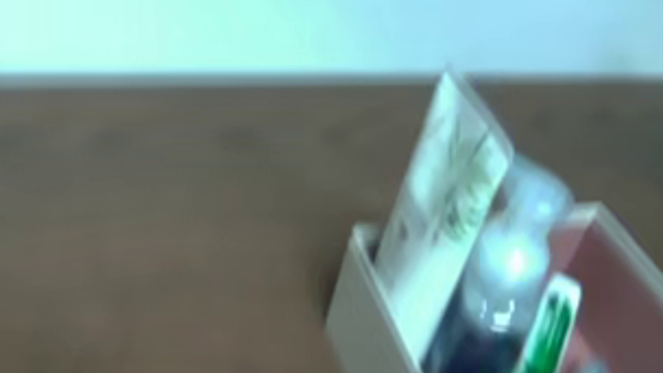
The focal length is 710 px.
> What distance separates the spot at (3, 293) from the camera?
18.2 inches.
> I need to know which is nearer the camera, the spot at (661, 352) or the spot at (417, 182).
The spot at (417, 182).
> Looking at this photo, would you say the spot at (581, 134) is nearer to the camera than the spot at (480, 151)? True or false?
False.
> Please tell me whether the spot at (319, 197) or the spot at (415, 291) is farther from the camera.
The spot at (319, 197).
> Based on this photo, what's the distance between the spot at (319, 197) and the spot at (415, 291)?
8.8 inches.
